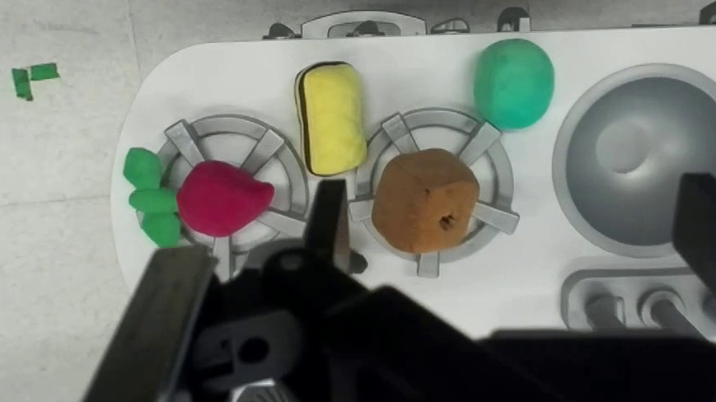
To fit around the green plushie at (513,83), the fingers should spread 6.4 cm.
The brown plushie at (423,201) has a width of 8.0 cm.
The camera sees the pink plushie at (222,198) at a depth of 48.0 cm.
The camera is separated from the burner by 51.3 cm.
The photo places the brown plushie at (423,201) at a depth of 46.0 cm.
